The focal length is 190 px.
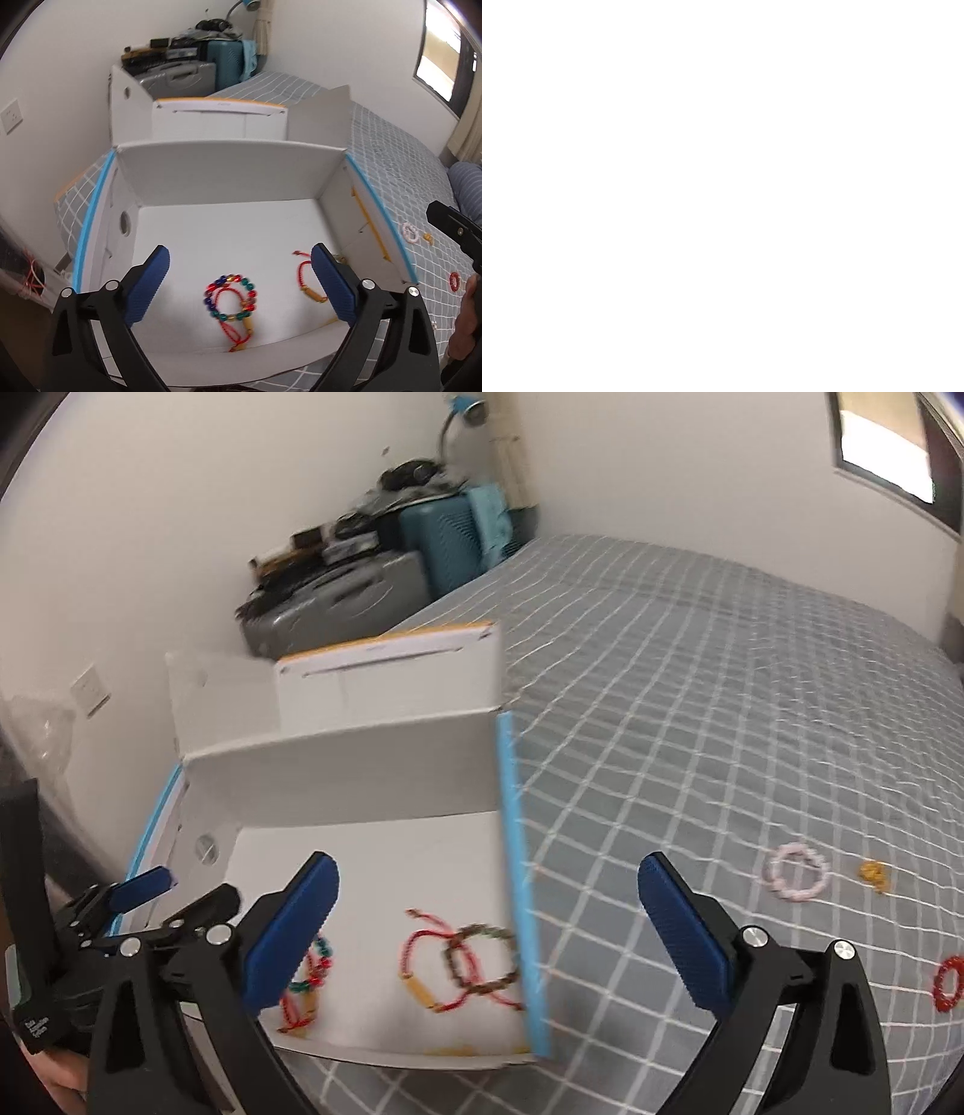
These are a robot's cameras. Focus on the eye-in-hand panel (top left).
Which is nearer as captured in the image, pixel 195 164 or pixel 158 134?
pixel 195 164

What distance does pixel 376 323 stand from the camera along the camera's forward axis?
0.137 ft

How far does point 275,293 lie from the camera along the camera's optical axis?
0.725 ft

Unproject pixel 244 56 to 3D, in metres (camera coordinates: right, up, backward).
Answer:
(0.028, 0.770, -0.794)

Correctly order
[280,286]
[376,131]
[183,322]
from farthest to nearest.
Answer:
1. [376,131]
2. [280,286]
3. [183,322]

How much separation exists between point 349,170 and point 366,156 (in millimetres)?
442

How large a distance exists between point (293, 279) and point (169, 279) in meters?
0.170

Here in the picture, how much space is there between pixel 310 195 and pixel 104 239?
330 mm

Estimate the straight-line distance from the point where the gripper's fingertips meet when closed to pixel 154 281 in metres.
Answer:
0.065

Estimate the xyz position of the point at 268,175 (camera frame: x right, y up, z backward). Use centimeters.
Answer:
(4.3, 3.4, -27.1)

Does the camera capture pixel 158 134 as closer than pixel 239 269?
No

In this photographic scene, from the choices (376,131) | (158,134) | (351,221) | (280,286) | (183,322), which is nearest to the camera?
(183,322)

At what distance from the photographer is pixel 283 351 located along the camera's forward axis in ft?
0.551

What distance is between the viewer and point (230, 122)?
0.423 metres

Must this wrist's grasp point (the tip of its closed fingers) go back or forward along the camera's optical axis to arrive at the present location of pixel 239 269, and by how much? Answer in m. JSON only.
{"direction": "forward", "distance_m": 0.108}

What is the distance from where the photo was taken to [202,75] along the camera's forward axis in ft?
2.219

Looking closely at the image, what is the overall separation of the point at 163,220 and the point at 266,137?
32.3 cm

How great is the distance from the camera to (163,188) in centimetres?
25.4

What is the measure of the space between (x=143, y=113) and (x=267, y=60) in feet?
3.670

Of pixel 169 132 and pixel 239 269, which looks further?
pixel 169 132

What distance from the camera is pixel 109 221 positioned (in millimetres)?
165

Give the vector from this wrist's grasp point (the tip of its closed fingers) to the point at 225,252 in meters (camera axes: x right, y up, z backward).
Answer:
(-0.020, -0.040, -0.122)

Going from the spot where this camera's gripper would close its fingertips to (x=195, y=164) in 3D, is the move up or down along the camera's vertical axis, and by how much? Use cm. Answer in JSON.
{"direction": "up", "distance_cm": 7.8}

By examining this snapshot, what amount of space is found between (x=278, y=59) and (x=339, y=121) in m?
1.068

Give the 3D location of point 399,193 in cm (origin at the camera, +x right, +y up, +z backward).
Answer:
(52.8, 1.8, -44.3)

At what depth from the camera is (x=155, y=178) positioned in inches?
9.28

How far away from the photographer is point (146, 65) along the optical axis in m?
0.509
